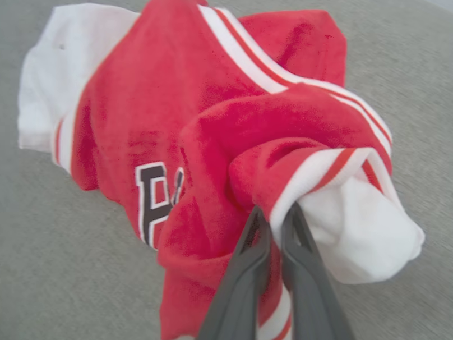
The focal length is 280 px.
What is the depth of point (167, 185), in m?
0.15
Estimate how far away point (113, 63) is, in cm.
16.4
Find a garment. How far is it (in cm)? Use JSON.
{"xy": [126, 77], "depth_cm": 15.8}
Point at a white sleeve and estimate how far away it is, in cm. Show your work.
Location: (86, 27)
Edge pixels: (18, 131), (100, 5)
Apparent span = √((100 - 18)² + (131 - 5)²) = 150 px
Real span ≈ 10.3 cm
Depth = focal length · real span / apparent span = 280 · 10.3 / 150 = 19.2 cm
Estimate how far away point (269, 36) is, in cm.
20.1
